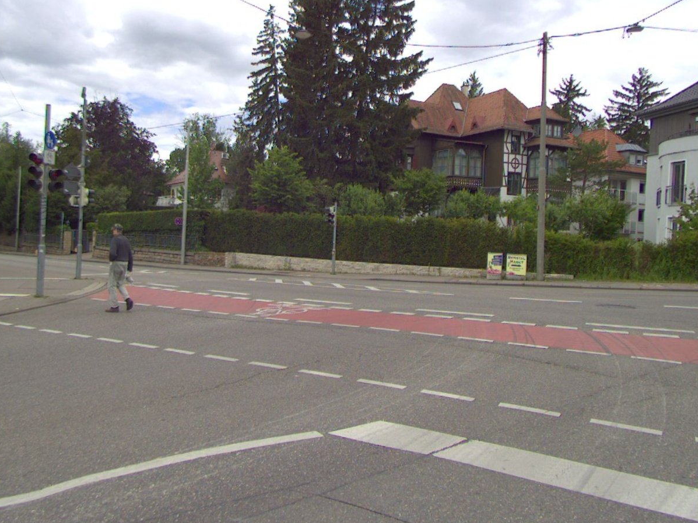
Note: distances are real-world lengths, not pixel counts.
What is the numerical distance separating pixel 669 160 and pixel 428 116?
79.5 feet

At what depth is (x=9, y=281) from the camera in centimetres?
1436

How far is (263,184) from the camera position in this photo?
32884mm

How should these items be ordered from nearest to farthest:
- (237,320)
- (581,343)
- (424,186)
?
(581,343)
(237,320)
(424,186)

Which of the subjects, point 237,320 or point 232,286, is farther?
point 232,286

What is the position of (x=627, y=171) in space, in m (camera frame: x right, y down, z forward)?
(27.52, -8.73, 60.96)

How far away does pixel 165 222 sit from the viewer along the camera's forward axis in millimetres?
35097

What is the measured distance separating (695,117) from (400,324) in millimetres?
36126

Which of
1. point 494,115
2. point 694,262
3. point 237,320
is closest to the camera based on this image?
point 237,320

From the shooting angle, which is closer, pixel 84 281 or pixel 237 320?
pixel 237 320

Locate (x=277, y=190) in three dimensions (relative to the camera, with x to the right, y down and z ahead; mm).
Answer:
(-4256, -3996, 33450)

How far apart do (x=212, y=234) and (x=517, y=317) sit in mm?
25558

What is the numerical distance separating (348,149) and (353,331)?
34.0 meters

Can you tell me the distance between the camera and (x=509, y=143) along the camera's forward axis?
174 ft

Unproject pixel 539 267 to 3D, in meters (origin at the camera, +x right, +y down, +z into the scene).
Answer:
(7.93, 0.18, 25.56)

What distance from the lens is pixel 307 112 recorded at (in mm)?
40693

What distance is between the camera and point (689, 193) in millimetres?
34528

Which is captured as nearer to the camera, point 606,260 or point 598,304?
point 598,304

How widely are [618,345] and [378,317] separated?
3.61 metres

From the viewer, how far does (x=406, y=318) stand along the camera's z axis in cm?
1004

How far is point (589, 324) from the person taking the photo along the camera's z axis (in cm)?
1004

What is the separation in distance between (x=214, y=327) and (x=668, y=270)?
891 inches

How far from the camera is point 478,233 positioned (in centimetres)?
2756
